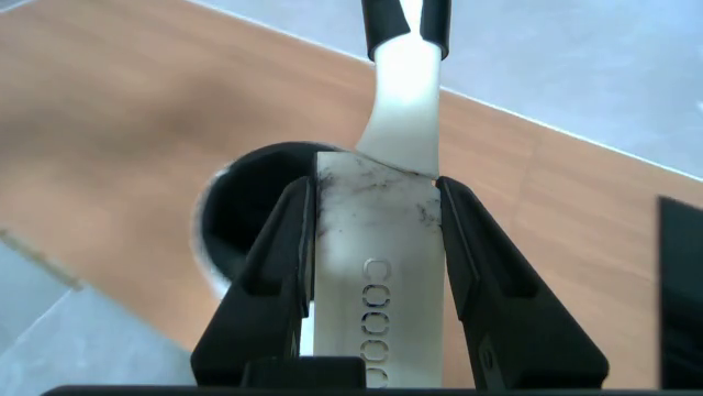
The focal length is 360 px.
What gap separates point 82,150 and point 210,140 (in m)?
0.204

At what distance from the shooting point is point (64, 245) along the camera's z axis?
1.547 ft

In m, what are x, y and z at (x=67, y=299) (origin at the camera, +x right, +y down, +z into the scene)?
(-1.008, 0.356, 1.275)

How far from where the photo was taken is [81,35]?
830mm

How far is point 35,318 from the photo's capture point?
120.2 centimetres

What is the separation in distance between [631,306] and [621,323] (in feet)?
0.109

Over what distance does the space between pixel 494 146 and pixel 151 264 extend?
562mm

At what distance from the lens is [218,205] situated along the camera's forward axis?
0.282 metres

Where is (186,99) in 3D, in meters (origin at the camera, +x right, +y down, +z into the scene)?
(-0.312, -0.192, 0.682)

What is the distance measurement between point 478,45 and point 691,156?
0.359 meters

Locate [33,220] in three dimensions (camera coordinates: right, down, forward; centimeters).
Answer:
(-44.0, 2.8, 49.6)

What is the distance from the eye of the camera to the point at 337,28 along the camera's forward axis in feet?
2.248

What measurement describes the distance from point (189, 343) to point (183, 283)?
77 mm

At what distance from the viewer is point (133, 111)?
0.656 m

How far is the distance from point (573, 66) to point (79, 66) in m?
0.929

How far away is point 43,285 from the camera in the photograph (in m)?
1.149

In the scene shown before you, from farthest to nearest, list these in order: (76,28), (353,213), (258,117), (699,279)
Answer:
(76,28), (258,117), (699,279), (353,213)

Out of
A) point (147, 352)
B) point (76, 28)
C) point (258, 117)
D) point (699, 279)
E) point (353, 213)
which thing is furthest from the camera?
point (147, 352)

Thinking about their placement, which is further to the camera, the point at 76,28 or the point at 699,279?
the point at 76,28

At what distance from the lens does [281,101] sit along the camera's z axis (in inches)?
27.09

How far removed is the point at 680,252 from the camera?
19.90 inches

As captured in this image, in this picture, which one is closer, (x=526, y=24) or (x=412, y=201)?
(x=412, y=201)
